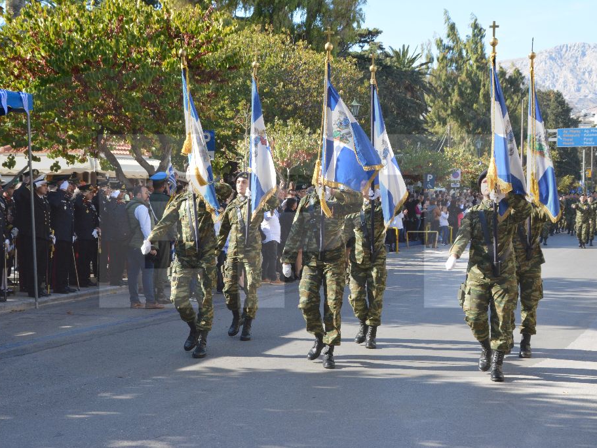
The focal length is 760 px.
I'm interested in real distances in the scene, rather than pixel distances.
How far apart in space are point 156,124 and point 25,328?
6.34 m

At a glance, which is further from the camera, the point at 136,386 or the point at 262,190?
the point at 262,190

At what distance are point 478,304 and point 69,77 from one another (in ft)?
33.3

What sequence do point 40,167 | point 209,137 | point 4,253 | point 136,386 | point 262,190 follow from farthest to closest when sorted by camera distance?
point 40,167 → point 209,137 → point 4,253 → point 262,190 → point 136,386

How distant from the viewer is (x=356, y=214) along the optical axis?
28.8ft

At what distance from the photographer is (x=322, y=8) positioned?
110 ft

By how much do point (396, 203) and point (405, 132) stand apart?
3750 centimetres

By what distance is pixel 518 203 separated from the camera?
284 inches

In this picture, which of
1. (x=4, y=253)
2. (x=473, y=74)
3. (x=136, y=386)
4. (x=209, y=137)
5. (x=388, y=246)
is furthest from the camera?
(x=473, y=74)

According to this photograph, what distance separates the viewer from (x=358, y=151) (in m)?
8.46

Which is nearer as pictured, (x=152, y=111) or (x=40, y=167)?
(x=152, y=111)

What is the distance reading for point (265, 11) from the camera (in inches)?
1304

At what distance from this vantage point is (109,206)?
13.3m

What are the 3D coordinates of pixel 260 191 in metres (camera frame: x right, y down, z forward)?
(-0.45, -0.38, 9.05)

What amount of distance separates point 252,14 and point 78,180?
18.9 m

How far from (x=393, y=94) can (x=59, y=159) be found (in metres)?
26.1

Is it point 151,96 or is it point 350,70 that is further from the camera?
point 350,70

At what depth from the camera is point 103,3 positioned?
52.2ft

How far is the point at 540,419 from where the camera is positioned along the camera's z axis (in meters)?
5.80

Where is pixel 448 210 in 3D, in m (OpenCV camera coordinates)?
(6.22, -0.57, 31.51)

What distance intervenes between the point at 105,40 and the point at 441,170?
29656 mm

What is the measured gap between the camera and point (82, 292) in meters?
12.9

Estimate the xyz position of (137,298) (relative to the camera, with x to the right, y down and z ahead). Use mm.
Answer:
(-2464, 1132, 11600)
